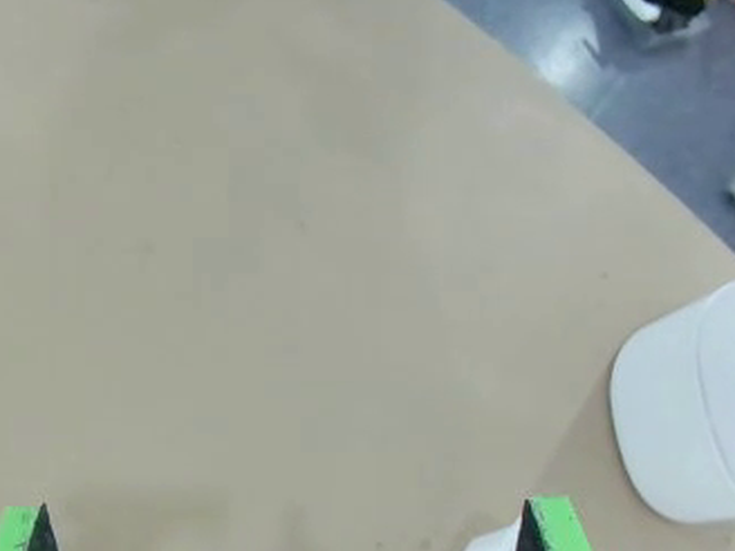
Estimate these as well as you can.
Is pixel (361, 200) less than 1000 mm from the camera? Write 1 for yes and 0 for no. 1
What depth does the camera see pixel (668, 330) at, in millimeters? The depth is 451 mm.
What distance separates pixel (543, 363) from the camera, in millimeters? The camera is 484 mm from pixel (543, 363).
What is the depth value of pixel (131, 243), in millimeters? The camera is 438 mm from pixel (131, 243).
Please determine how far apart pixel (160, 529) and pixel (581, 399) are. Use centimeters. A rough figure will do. The distance is about 26 cm.
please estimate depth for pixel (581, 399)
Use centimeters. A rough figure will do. 48 cm or so.
